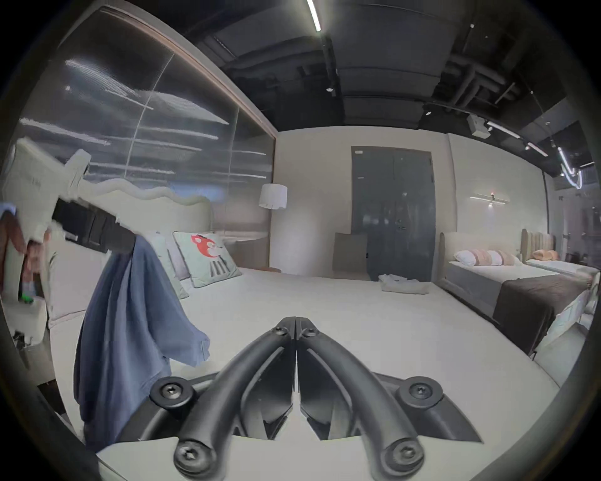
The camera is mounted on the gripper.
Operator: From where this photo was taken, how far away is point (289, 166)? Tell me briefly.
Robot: Roughly 2.98 m.
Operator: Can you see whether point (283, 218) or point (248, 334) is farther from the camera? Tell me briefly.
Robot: Point (283, 218), I'd say.
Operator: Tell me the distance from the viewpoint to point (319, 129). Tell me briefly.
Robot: 2.81 m, roughly.
